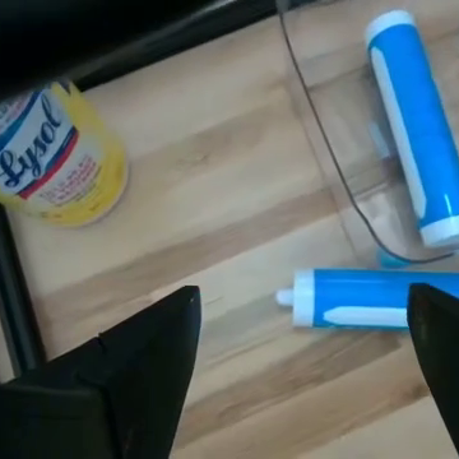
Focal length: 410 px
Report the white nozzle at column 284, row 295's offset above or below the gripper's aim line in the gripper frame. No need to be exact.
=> Down 108 millimetres
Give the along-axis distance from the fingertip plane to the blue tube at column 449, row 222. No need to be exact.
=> About 221 millimetres
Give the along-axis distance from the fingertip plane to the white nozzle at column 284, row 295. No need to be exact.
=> About 206 millimetres
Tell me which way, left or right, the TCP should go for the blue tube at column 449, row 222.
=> Right
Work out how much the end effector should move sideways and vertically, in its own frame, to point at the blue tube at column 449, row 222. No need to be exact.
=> Right 135 millimetres, down 50 millimetres
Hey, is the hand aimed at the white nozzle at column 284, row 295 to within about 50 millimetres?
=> No
